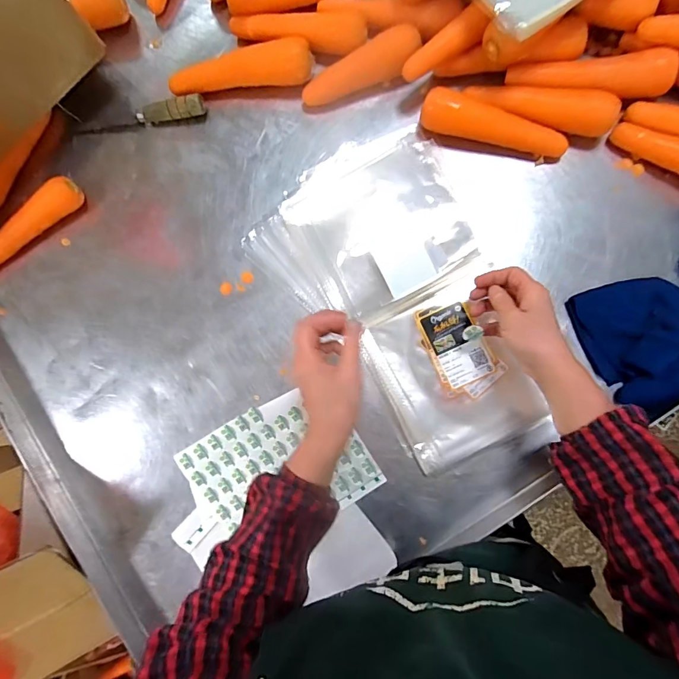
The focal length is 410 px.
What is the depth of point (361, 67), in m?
0.536
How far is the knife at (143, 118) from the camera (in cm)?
58.3
